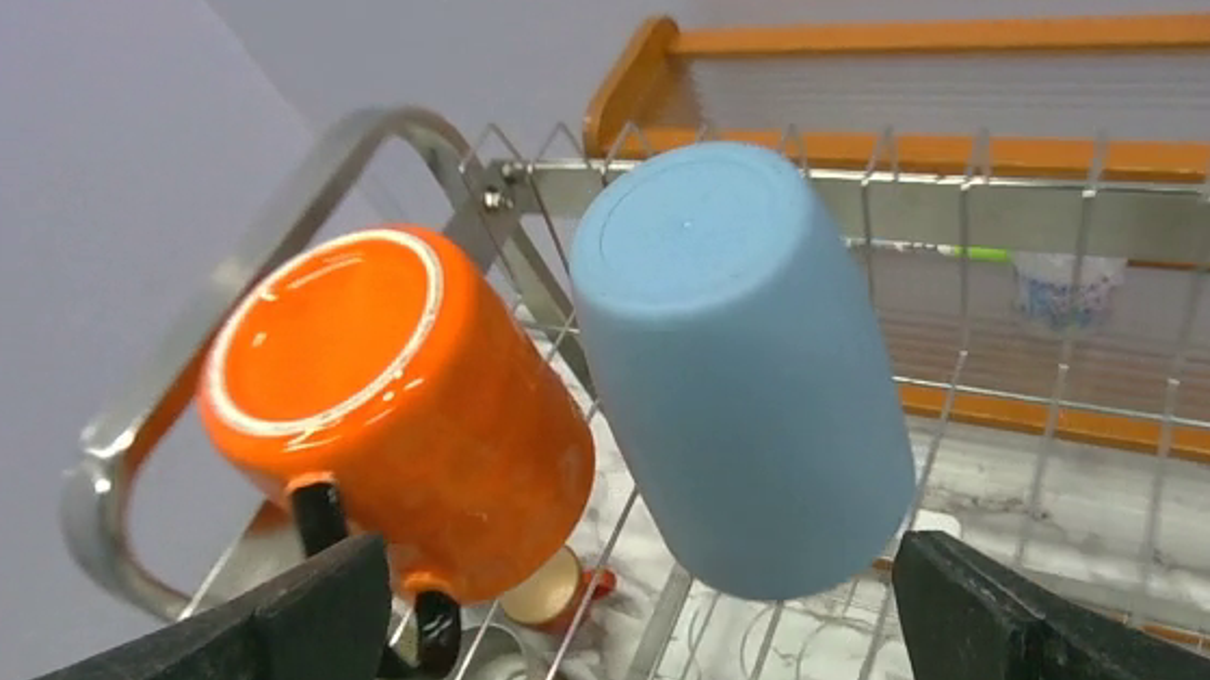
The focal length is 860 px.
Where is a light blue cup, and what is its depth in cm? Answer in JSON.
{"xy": [743, 371], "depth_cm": 17.3}
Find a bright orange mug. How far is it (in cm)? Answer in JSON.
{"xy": [408, 427], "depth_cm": 20.7}
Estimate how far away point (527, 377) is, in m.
0.24
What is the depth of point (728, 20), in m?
0.48
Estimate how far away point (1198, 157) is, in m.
0.33
